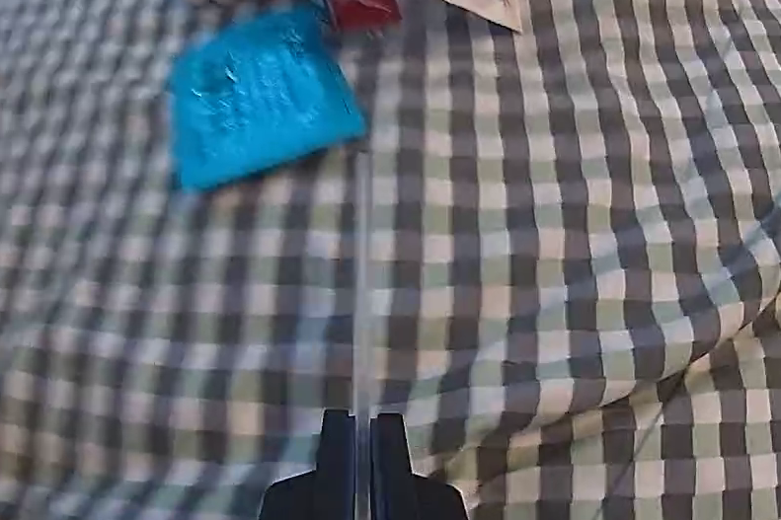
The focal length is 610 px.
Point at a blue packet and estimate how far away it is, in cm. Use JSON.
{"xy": [263, 97], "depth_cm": 23.3}
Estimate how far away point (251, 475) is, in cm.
17.1
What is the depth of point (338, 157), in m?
0.218
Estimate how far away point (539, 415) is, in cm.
16.4
